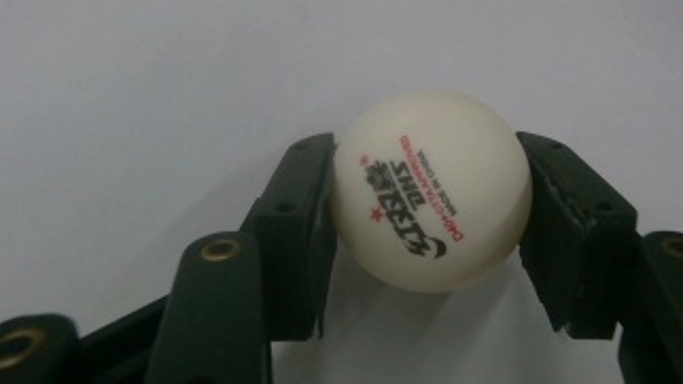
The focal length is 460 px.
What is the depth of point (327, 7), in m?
0.152
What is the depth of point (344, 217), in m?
0.069
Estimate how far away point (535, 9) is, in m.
0.164
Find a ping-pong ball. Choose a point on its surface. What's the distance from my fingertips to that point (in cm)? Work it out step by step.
Where the fingertips would meet: at (419, 173), depth: about 11.4 cm
Ping-pong ball: at (431, 196), depth: about 6.4 cm
Forward = object depth - fingertip depth = 6.4 - 11.4 = -5.0 cm
Right of the fingertips: about -0.2 cm
Down from the fingertips: about 0.0 cm
Straight-line distance = sqrt(forward^2 + right^2 + down^2) = sqrt((-5.0)^2 + (-0.2)^2 + 0.0^2) = 5.0 cm
